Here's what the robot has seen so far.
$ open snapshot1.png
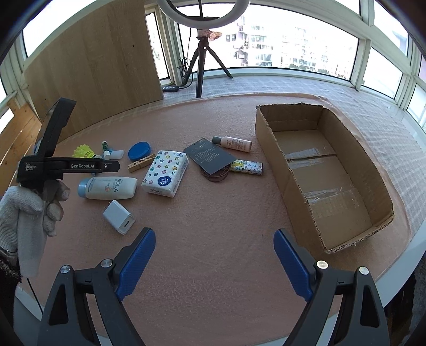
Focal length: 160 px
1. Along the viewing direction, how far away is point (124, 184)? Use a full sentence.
Along the camera's viewing axis, point (124, 184) is 247 mm out.
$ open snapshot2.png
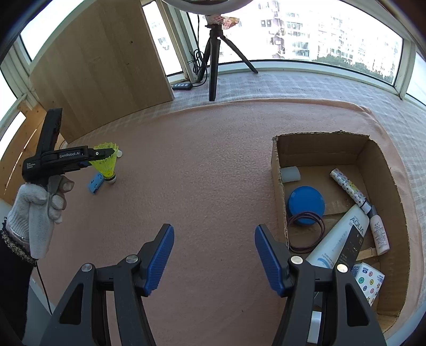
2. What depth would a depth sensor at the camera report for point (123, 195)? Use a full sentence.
Point (123, 195) has a depth from the camera of 272 mm.
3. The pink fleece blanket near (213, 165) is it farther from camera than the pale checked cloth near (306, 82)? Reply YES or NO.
NO
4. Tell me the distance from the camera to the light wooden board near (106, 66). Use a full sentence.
Along the camera's viewing axis, the light wooden board near (106, 66) is 286 mm out.
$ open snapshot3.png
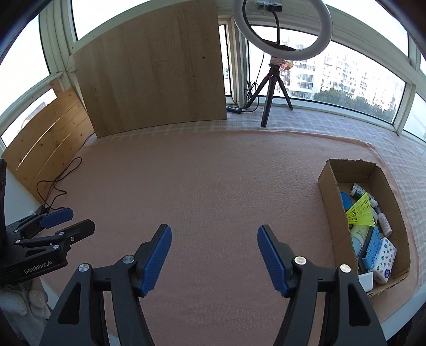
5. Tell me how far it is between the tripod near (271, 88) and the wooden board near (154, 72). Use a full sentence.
Taking depth into account, the tripod near (271, 88) and the wooden board near (154, 72) are 349 mm apart.
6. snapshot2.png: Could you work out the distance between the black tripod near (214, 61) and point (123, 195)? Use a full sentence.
Between the black tripod near (214, 61) and point (123, 195), the distance is 345 mm.
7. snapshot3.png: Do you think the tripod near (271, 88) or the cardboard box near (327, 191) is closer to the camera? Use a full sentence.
Between the tripod near (271, 88) and the cardboard box near (327, 191), the one closer to the camera is the cardboard box.
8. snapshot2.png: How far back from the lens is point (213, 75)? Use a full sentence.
The estimated depth of point (213, 75) from the camera is 315 mm.
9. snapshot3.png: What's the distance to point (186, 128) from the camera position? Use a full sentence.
The image puts point (186, 128) at a depth of 482 mm.
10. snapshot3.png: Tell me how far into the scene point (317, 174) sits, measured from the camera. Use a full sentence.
From where the picture was taken, point (317, 174) is about 317 mm away.
